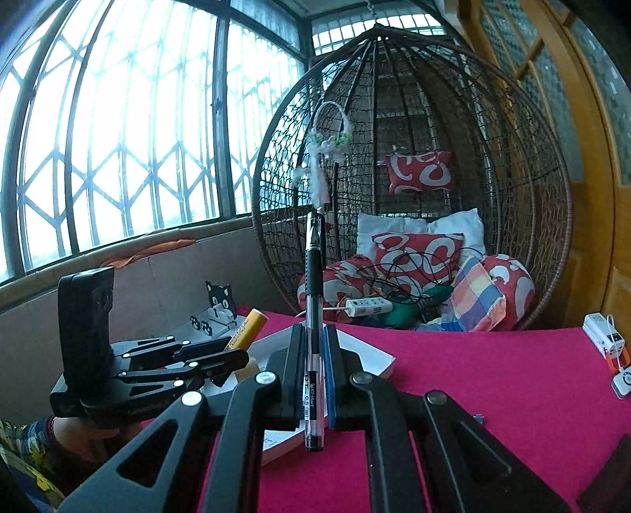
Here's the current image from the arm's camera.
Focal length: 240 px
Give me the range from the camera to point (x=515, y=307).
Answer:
Roughly 40.1 cm.
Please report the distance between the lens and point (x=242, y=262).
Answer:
Its depth is about 90.8 cm.
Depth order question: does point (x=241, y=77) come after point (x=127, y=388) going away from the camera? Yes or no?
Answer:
Yes.
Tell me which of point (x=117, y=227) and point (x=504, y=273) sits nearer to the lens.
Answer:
Pretty sure it's point (x=504, y=273).
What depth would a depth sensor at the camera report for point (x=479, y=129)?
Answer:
Approximately 65.9 cm.
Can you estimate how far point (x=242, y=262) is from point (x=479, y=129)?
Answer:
Roughly 107.8 cm in a straight line.
